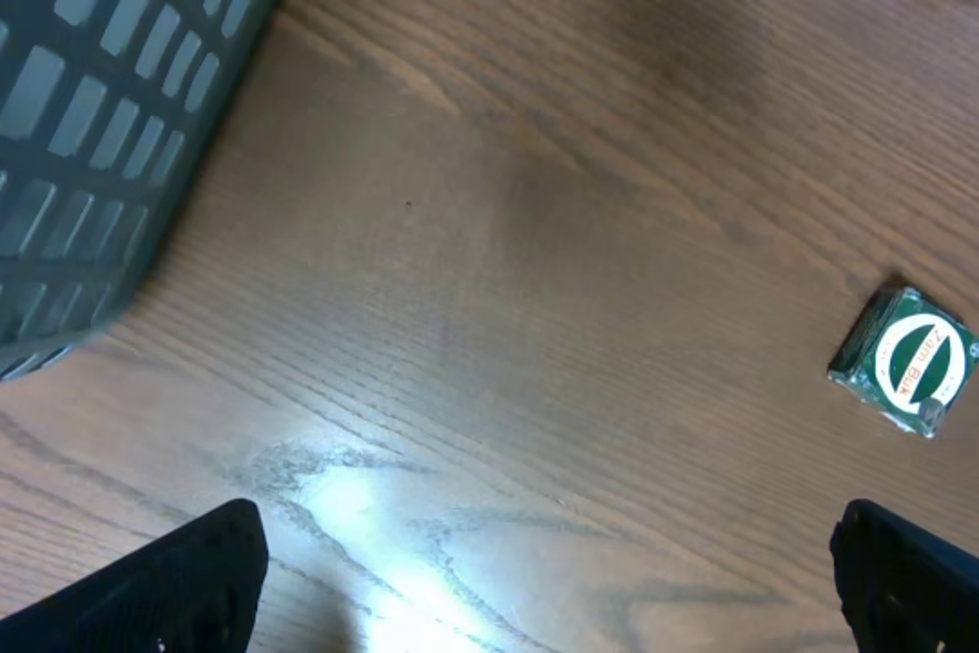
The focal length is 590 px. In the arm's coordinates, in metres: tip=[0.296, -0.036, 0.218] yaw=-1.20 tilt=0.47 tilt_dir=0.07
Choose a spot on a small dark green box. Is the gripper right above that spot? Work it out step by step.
Small dark green box: at (909, 356)
Going straight down, the gripper lands at: (480, 385)
Error right in the picture ≈ 0.236 m
Error up in the picture ≈ 0.018 m
Picture right, in the arm's axes = (cos(yaw), sin(yaw)) = (cos(-1.20), sin(-1.20)) = (0.362, -0.932)
Picture up, in the arm's axes = (-sin(yaw), cos(yaw)) = (0.932, 0.362)
Move = error right · picture right + error up · picture up = 0.236 · (0.362, -0.932) + 0.018 · (0.932, 0.362) = (0.102, -0.213) m
Target = tip + move = (0.296, -0.036) + (0.102, -0.213) = (0.398, -0.249) m
Length of the move = √(0.102² + (-0.213)²) = 0.236 m
Lined up (within 0.02 m)? 0.236 ≥ 0.02, so no
